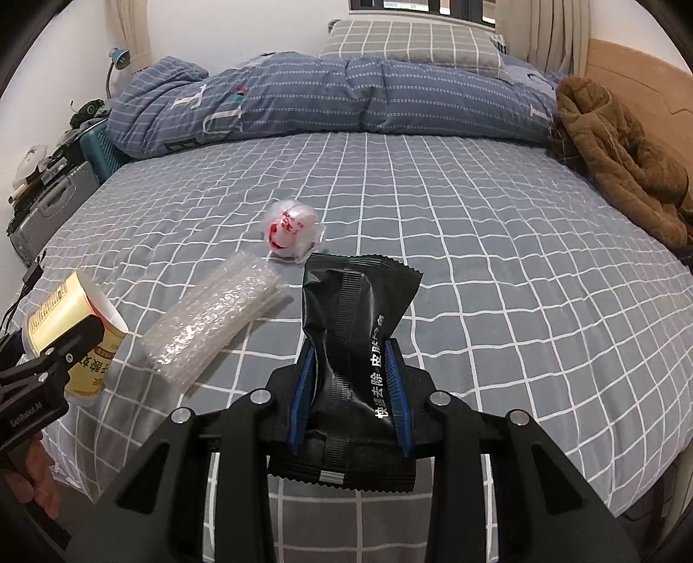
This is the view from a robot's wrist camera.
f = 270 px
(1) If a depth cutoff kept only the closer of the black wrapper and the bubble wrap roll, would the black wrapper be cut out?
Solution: no
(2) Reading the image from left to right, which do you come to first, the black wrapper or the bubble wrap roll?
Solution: the bubble wrap roll
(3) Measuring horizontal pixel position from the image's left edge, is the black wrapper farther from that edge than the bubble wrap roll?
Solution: yes
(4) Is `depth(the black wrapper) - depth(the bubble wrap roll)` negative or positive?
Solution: negative
